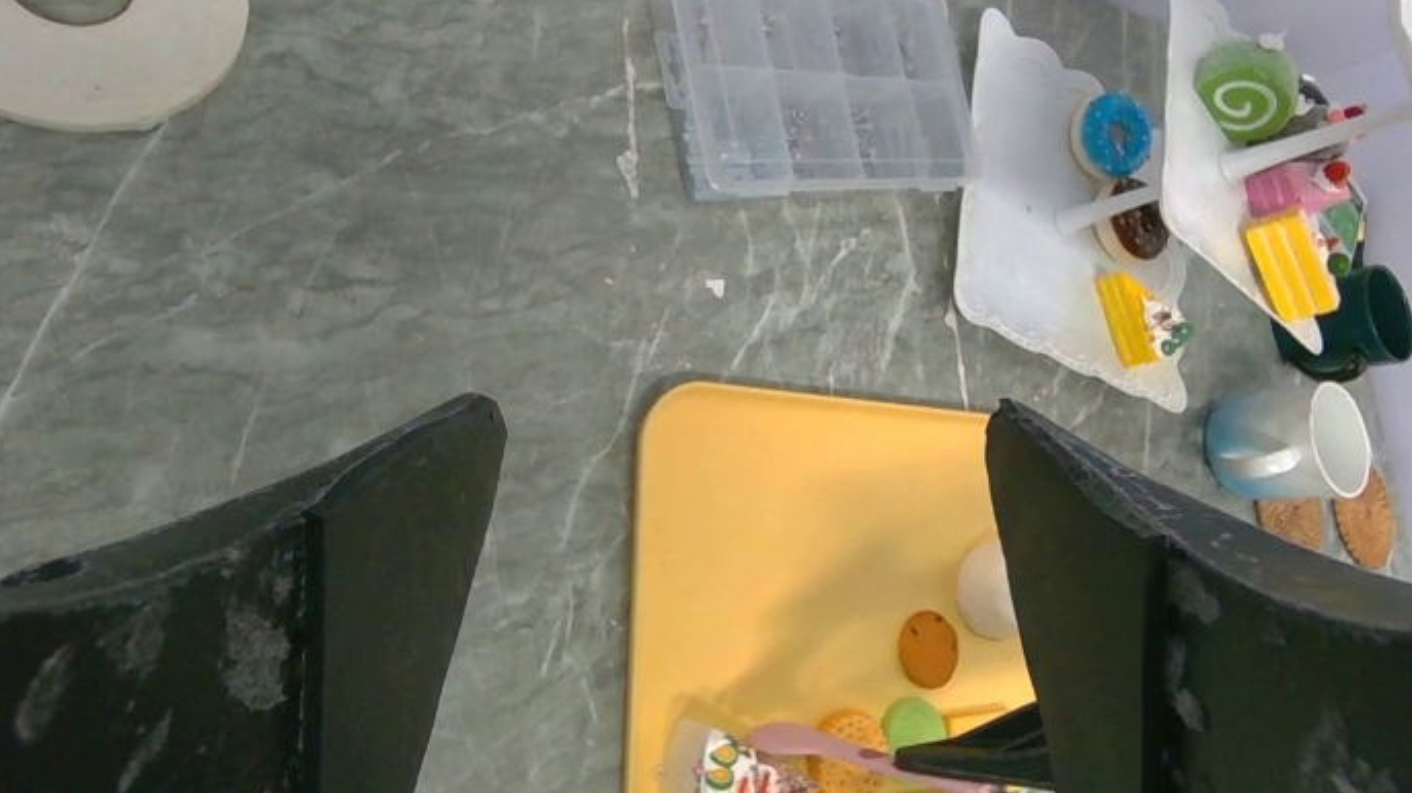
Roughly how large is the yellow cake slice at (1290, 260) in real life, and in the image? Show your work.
Actual size: about 6.8 cm
Edges: (1275, 213), (1309, 315)
Apparent size = sqrt((1309 - 1275)^2 + (315 - 213)^2) = 108 px
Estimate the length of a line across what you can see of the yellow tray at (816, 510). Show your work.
Actual size: about 17.3 cm
Edges: (770, 391), (825, 713)
Apparent size = sqrt((825 - 770)^2 + (713 - 391)^2) = 327 px
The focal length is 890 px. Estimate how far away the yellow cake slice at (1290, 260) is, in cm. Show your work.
Depth = focal length * actual size / apparent size = 890 * 6.8 / 108 = 56.0 cm
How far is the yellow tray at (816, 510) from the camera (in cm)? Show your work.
Depth = focal length * actual size / apparent size = 890 * 17.3 / 327 = 47.1 cm
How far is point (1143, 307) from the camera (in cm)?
64.5
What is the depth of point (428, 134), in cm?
41.9
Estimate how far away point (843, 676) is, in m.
0.479
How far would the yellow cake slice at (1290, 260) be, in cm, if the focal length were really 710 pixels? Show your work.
Depth = focal length * actual size / apparent size = 710 * 6.8 / 108 = 44.7 cm
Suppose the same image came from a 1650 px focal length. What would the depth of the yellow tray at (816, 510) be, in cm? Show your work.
Depth = focal length * actual size / apparent size = 1650 * 17.3 / 327 = 87.3 cm
